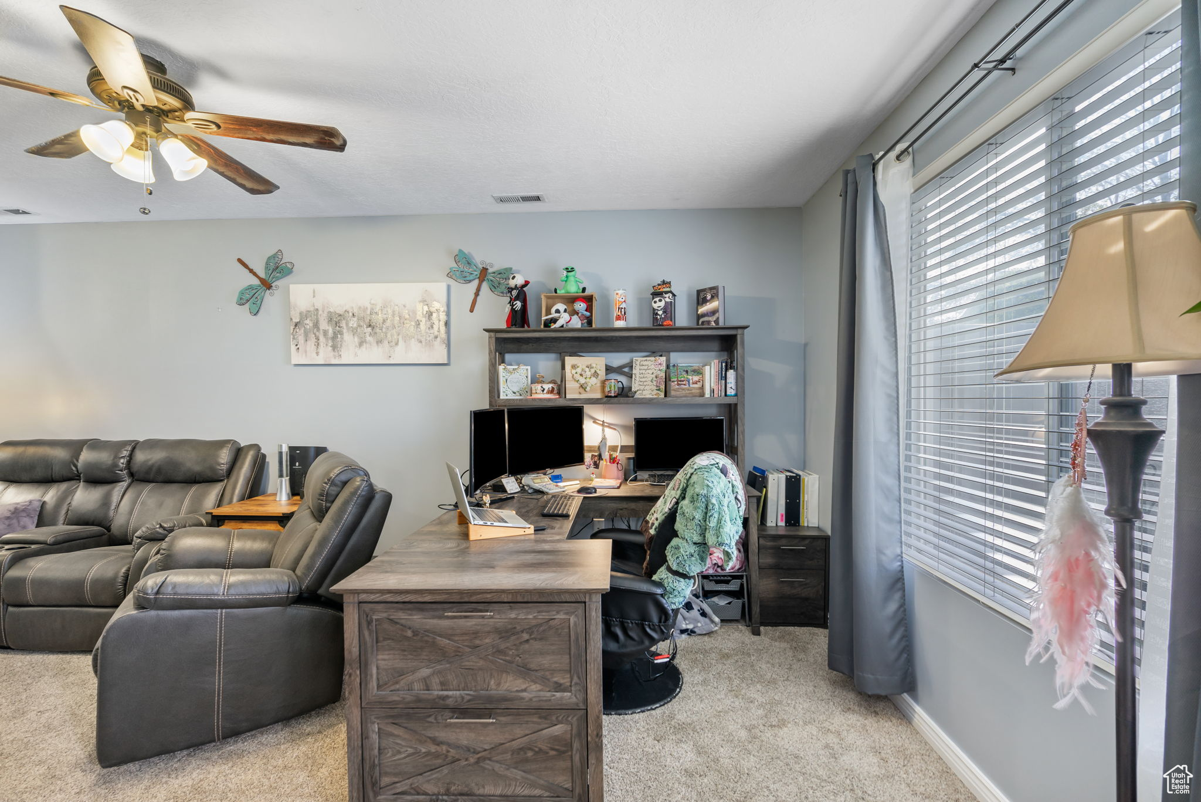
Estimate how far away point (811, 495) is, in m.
3.16
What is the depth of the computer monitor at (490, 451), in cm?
255.7
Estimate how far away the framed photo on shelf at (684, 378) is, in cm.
328.7
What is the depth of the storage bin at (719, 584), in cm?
318.8
